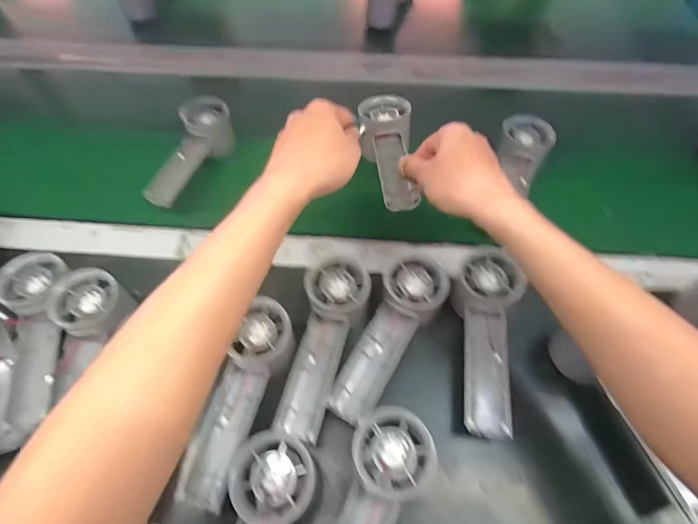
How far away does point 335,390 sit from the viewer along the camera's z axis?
32.5 cm

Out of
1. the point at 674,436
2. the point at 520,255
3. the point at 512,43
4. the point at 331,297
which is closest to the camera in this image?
the point at 674,436

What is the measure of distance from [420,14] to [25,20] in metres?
1.071

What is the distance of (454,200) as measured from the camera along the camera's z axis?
0.986 ft

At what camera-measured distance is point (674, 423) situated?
212 mm

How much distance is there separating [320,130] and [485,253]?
0.628 feet

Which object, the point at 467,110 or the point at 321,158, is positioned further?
the point at 467,110

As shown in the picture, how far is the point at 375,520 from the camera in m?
0.273

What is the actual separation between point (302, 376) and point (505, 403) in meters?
0.171

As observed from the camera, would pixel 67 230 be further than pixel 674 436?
Yes

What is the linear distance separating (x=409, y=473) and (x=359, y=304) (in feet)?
0.457

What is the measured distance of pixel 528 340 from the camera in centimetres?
41.5

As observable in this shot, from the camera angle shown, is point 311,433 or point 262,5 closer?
point 311,433

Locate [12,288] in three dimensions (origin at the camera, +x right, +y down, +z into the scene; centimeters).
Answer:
(-30.7, 2.4, 35.2)

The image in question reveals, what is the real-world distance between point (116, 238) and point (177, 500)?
0.959 feet

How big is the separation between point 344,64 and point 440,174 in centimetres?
44.5

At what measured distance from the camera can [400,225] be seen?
443mm

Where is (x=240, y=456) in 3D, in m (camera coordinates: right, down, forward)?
(-0.084, 0.150, 0.298)

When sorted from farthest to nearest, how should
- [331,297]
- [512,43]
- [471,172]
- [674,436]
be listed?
1. [512,43]
2. [331,297]
3. [471,172]
4. [674,436]

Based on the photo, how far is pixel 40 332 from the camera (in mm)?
346

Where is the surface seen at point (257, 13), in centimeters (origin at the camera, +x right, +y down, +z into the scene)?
(-22.2, -60.5, 93.8)

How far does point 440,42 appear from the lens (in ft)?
4.090

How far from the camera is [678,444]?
211mm
